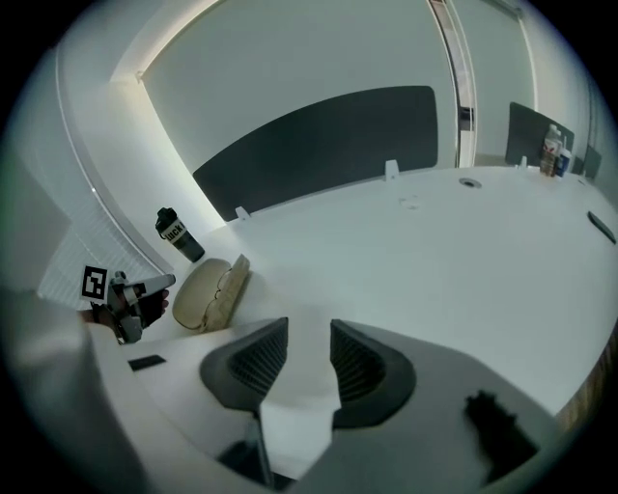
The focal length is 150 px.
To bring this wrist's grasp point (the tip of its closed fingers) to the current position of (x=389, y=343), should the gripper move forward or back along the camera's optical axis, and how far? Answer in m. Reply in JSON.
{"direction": "back", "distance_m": 0.041}

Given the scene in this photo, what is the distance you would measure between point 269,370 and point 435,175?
557mm

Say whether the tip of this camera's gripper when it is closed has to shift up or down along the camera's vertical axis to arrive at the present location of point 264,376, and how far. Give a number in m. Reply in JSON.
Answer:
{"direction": "down", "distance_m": 0.026}

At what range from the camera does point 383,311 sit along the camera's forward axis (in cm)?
16.1

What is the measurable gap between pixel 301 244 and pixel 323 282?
111mm

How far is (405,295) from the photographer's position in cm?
16.3

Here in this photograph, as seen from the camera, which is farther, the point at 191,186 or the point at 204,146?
the point at 191,186

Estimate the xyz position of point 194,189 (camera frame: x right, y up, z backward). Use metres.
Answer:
(-0.624, 0.309, -0.636)

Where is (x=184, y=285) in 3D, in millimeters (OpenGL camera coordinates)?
(-269, -82, -252)

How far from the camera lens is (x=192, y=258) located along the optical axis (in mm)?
450

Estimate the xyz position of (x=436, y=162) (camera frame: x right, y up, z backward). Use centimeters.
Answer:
(38.8, 25.9, -32.7)

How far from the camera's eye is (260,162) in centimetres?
39.6

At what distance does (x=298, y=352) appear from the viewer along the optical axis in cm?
15.8

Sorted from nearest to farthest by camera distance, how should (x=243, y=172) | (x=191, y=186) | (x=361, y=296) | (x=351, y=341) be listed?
(x=351, y=341) < (x=361, y=296) < (x=243, y=172) < (x=191, y=186)

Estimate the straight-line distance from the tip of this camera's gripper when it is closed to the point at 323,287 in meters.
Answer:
0.11

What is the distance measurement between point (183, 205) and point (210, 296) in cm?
62.1

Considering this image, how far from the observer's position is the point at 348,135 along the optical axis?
1.069 ft

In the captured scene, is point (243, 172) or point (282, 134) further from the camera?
point (243, 172)

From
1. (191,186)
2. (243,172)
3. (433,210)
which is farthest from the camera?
(191,186)

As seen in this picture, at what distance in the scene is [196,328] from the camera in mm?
211

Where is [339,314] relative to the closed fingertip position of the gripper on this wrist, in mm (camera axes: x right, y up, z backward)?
(45, -35, -72)

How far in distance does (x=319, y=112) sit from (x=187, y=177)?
0.73 metres

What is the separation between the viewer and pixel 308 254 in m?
0.28

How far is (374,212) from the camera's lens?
0.30 metres

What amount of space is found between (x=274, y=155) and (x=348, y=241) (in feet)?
1.08

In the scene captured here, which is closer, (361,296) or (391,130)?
(361,296)

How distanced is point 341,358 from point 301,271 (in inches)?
6.84
